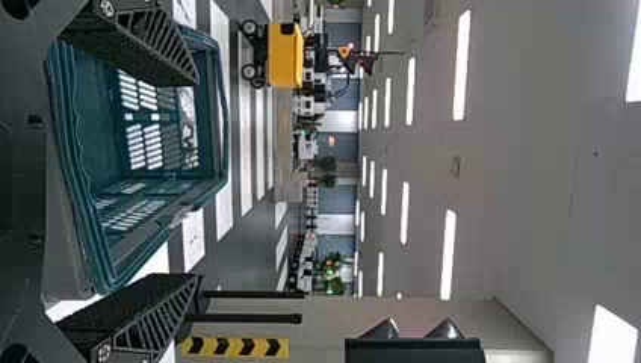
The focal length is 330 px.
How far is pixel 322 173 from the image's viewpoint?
1325.8 centimetres

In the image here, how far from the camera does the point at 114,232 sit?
30.2cm

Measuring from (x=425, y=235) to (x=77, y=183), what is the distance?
17.884 feet

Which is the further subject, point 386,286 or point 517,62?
point 386,286

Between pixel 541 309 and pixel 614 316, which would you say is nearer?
pixel 614 316

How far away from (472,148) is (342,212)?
9781mm

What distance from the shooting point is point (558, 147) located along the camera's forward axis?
7.578 ft

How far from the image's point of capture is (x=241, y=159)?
398.5cm

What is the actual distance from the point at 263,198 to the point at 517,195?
377.7 centimetres

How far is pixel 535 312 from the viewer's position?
2525 millimetres

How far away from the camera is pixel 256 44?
4.032 meters

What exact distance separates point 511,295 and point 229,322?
2382mm

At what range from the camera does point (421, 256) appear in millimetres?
5467

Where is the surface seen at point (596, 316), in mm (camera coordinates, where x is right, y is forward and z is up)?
(1661, 1958, -826)

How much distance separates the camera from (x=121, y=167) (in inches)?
18.72

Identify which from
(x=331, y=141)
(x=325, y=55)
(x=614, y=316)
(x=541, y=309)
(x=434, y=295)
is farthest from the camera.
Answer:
(x=331, y=141)

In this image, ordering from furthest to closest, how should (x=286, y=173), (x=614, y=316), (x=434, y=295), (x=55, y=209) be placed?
(x=286, y=173) > (x=434, y=295) > (x=614, y=316) > (x=55, y=209)

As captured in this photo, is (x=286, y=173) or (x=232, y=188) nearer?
(x=232, y=188)

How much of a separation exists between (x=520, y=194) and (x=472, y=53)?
6.009ft

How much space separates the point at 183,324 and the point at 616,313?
107.15 inches

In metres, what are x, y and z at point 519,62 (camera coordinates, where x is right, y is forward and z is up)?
(1.719, 2.814, 1.017)

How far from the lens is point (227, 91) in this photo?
3.410m

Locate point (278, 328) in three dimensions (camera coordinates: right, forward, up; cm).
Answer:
(-33.0, 258.0, -117.8)
